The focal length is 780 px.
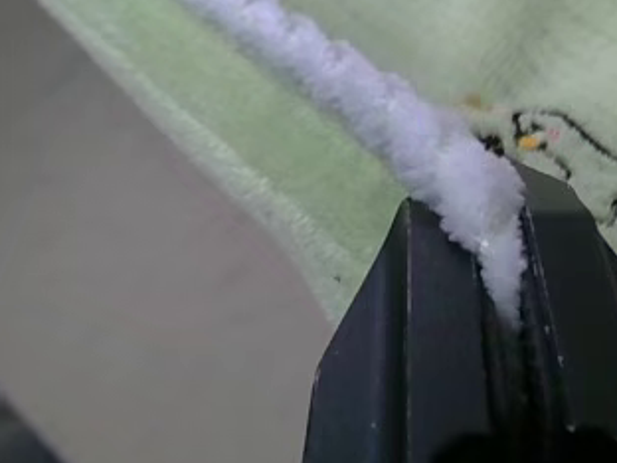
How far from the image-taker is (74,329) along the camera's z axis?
0.22 m

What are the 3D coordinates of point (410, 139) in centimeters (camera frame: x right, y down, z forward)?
(1.1, -1.0, 8.2)

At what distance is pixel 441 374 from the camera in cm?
6.1

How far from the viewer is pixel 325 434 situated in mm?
64

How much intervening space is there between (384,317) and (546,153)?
103mm

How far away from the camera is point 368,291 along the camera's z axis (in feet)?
0.23

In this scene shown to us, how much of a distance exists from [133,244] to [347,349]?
161 millimetres

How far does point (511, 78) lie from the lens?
17.6cm

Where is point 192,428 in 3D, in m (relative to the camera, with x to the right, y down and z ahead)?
(-0.027, 0.046, 0.196)

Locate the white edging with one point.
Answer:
(262, 36)

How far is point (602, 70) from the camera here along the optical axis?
0.562 ft

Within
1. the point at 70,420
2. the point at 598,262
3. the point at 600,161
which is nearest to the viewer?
the point at 598,262

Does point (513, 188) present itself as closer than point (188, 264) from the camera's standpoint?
Yes

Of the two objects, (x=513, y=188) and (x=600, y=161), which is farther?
(x=600, y=161)

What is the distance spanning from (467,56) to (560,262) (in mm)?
124

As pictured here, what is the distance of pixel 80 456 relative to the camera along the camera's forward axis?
8.07 inches

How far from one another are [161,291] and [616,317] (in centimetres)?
16.1

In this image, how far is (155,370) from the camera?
20.5cm
